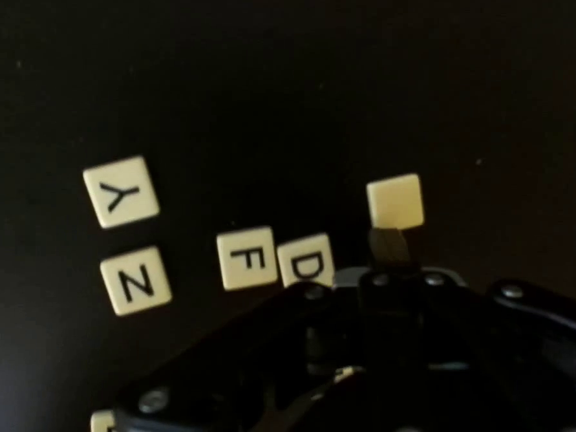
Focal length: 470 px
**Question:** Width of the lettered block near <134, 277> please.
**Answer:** 1.9 centimeters

